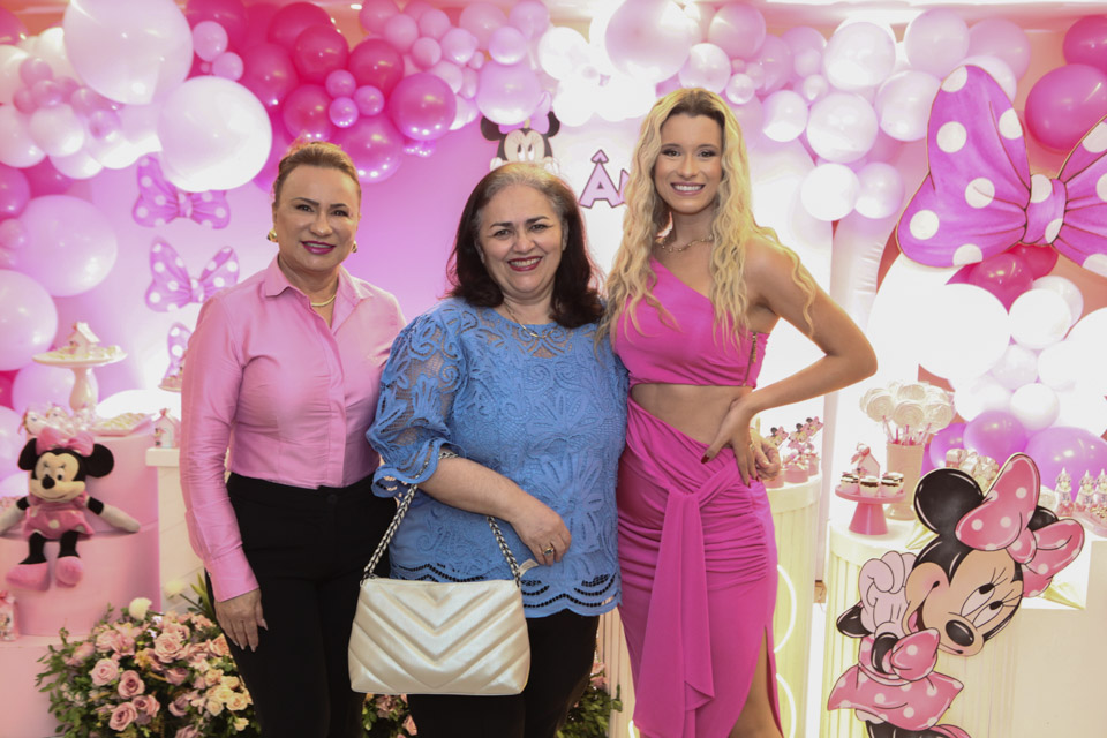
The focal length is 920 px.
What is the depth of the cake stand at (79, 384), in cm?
359.8
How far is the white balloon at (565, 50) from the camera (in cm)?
384.2
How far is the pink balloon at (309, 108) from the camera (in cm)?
369.7
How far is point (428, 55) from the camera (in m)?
3.830
